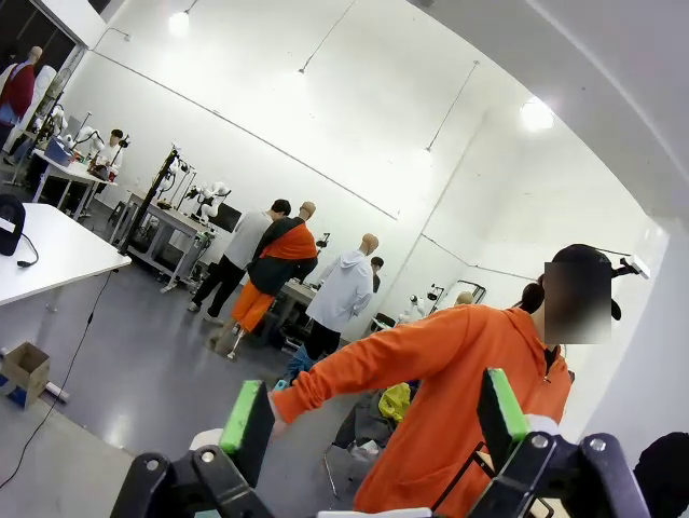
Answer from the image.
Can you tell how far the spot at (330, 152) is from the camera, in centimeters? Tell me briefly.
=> The estimated depth of the spot at (330, 152) from the camera is 560.9 cm.
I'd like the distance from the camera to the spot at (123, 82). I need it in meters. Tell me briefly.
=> Relative to the camera, the spot at (123, 82) sits at a depth of 5.024 m.
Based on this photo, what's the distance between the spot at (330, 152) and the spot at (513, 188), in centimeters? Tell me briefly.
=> The spot at (330, 152) and the spot at (513, 188) sit about 305.8 cm from each other.
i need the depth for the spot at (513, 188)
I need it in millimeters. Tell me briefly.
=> The depth of the spot at (513, 188) is 6003 mm.
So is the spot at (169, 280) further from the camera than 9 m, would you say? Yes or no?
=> No
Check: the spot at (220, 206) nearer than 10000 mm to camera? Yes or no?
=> Yes
